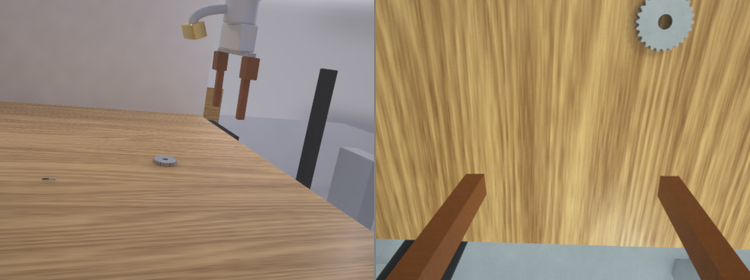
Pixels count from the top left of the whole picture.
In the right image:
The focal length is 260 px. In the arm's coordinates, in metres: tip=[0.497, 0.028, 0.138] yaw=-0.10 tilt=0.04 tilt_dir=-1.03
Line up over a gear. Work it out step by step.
Gear: pixel (674, 14)
Where the gripper would land: (569, 109)
Error right in the picture ≈ 0.085 m
Error up in the picture ≈ 0.083 m
Picture right, in the arm's axes = (cos(yaw), sin(yaw)) = (cos(-0.10), sin(-0.10)) = (0.995, -0.100)
Picture up, in the arm's axes = (-sin(yaw), cos(yaw)) = (0.100, 0.995)
Move = error right · picture right + error up · picture up = 0.085 · (0.995, -0.100) + 0.083 · (0.100, 0.995) = (0.093, 0.074) m
Target = tip + move = (0.497, 0.028) + (0.093, 0.074) = (0.590, 0.102) m
Length of the move = √(0.093² + 0.074²) = 0.119 m
Lined up already (within 0.02 m)? 0.119 ≥ 0.02, so no
